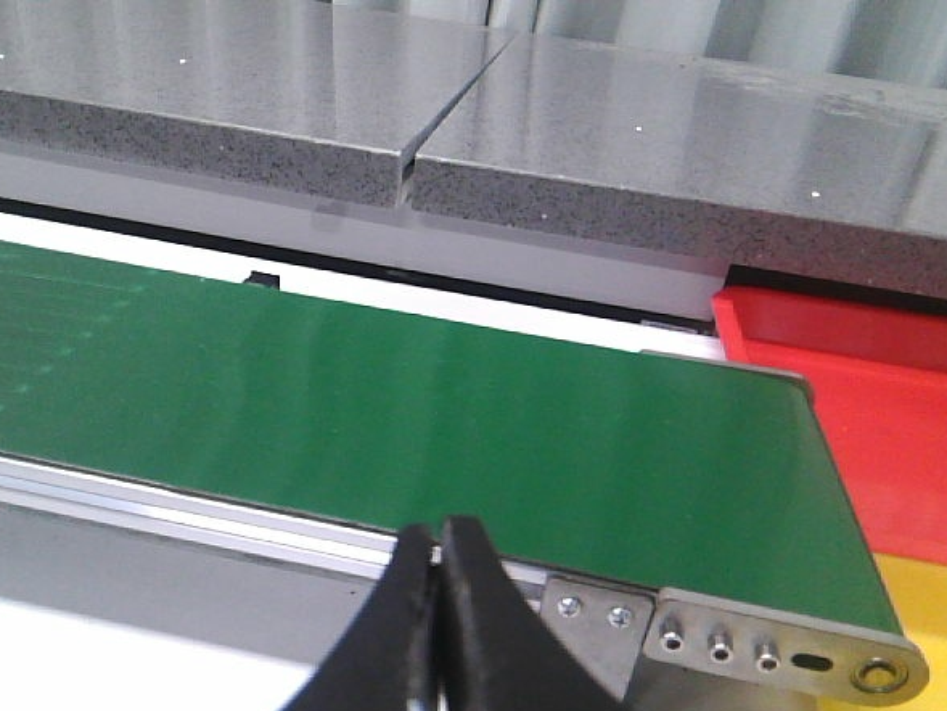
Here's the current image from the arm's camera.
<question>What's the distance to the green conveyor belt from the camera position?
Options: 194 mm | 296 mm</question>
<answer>296 mm</answer>
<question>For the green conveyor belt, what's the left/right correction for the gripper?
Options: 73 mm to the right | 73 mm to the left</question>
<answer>73 mm to the right</answer>
